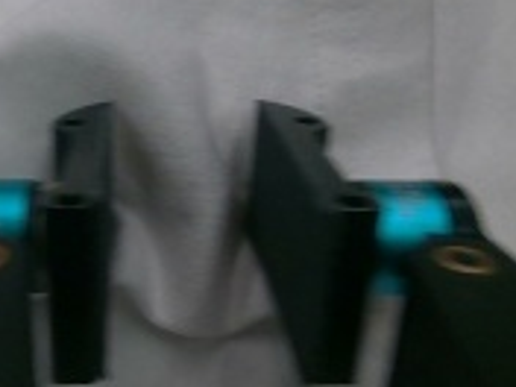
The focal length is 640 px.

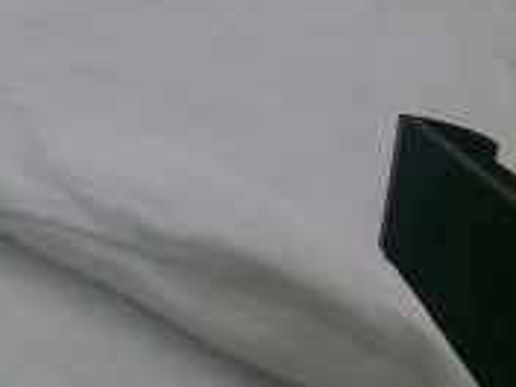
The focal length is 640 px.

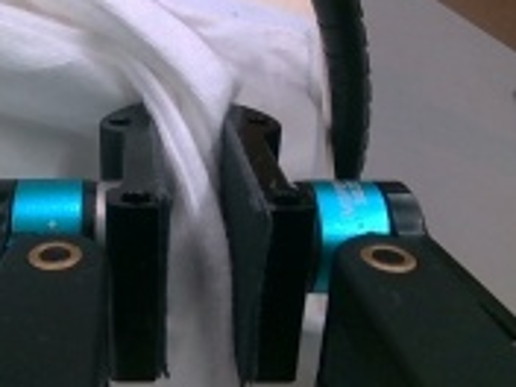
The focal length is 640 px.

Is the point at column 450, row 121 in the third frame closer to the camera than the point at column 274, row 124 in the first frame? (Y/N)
N
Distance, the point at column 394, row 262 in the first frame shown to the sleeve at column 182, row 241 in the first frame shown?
2.9 centimeters
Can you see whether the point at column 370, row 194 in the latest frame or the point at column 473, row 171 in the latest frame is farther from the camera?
the point at column 473, row 171 in the latest frame
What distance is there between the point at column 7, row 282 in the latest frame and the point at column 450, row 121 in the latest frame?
148.2 centimeters
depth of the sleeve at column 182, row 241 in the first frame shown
9.4 centimeters
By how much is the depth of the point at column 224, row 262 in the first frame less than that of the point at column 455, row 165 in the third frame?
129.9 centimeters
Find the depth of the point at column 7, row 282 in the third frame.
6.4 centimeters
